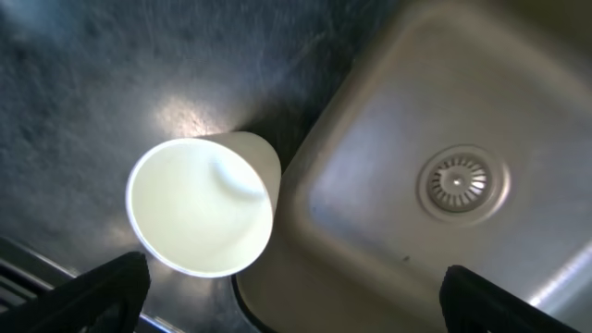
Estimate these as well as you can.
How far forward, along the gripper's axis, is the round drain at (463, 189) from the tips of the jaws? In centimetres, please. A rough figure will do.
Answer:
Along the tool axis, the round drain at (463, 189) sits beyond the tool tip by 26 cm.
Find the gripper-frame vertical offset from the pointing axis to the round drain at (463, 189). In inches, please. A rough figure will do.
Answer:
The TCP, moving up or down in the tool frame to center on the round drain at (463, 189), needs to go 5 in down.
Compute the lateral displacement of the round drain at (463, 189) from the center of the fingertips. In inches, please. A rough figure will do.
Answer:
The horizontal offset in the image from the tool tip to the round drain at (463, 189) is 8 in right.
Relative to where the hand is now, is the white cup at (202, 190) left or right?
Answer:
To bring the tool in line with the white cup at (202, 190), nudge it left.
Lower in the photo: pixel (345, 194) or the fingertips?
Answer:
The fingertips are lower in the photo.
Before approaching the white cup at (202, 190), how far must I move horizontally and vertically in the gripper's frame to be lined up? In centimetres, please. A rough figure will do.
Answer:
In the tool frame, pointing the fingers straight at the white cup at (202, 190) calls for a shift of 7 cm left and 4 cm down.
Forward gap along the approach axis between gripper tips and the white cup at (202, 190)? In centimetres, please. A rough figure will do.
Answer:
Along where the gripper points, the separation between its tips and the white cup at (202, 190) is 11 cm.
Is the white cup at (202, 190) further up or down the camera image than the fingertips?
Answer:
In the camera image, the white cup at (202, 190) appears further up.
